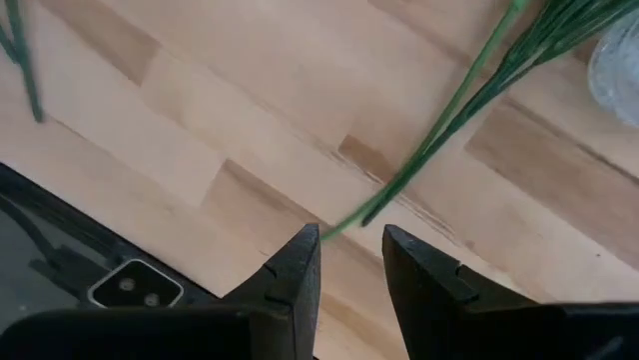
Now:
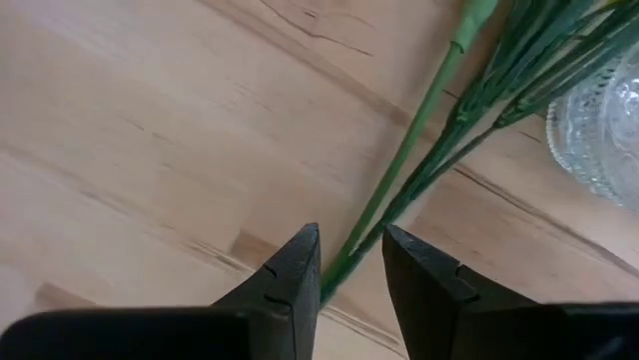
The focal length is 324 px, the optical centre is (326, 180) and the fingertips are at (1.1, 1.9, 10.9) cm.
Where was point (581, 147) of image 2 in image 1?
[614, 90]
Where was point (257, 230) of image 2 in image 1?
[357, 136]
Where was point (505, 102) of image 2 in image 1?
[546, 46]
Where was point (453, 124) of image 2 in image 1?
[505, 63]
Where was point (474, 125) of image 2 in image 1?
[521, 65]
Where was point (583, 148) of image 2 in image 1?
[615, 91]
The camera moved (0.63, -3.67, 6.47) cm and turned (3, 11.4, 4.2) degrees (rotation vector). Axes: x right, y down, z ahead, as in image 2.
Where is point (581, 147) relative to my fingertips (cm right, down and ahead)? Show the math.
Same point in image 1: (614, 90)
Lens distortion: small
With the camera's turn undone = (614, 90) rotated by (-3, -11.4, -4.2) degrees = (507, 103)
Parallax in x = 507 - 581 = -74 px
Pixels from centre = 507 - 326 = 181 px
Depth = (focal length * move right - pixels from centre * move ahead) / parallax = (324 * 0.63 - 181 * 6.47) / (-74) = (204.12 - 1171.07) / (-74) = -966.95 / (-74) = 13.1 cm
Right of the camera: about 10.5 cm
Down from the camera: about -1.3 cm
Offset = (right, down, depth) - fingertips = (10.5, -1.3, 13.1) - (1.1, 1.9, 10.9) = (9.4, -3.2, 2.2) cm
Between the fingers? no
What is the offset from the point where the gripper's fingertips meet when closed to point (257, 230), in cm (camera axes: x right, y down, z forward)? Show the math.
Same point in image 1: (357, 136)
Lens distortion: small
With the camera's turn undone = (357, 136) rotated by (-3, -11.4, -4.2) degrees = (290, 153)
Parallax in y = 153 - 230 = -77 px
Pixels from centre = 153 - 180 = -27 px
Depth = (focal length * move down - pixels from centre * move ahead) / parallax = (324 * (-3.67) - (-27) * 6.47) / (-77) = (-1189.08 - (-174.69)) / (-77) = -1014.39 / (-77) = 13.2 cm
Right of the camera = (x - centre x) * depth / focal length = (257 - 326) * 13.2 / 324 = -2.8 cm
Down from the camera = (y - centre y) * depth / focal length = (230 - 180) * 13.2 / 324 = 2.0 cm
Offset = (right, down, depth) - fingertips = (-2.8, 2.0, 13.2) - (1.1, 1.9, 10.9) = (-3.9, 0.1, 2.3) cm
Between the fingers? no
